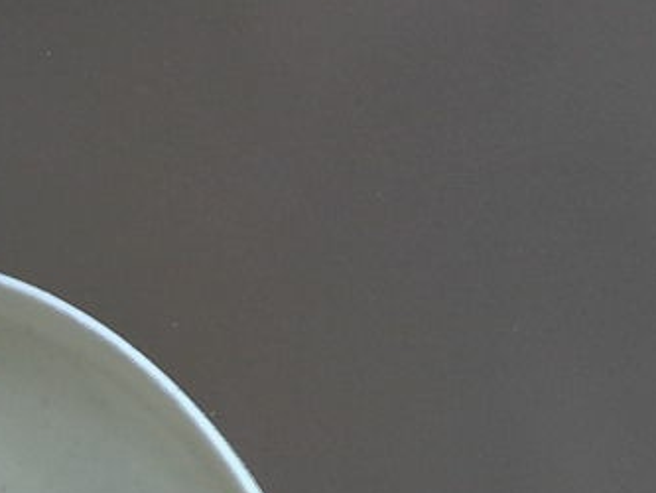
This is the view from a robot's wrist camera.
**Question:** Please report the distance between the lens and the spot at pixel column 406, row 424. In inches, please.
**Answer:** 11.8

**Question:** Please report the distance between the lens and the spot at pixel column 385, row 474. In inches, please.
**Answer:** 11.8

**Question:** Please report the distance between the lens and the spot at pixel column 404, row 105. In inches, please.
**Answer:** 12.0

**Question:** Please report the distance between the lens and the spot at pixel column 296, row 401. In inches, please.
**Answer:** 12.0

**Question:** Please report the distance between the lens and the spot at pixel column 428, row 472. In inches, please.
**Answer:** 11.7

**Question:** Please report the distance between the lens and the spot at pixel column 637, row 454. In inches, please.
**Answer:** 11.3

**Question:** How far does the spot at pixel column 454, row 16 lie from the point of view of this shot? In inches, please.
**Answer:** 11.9

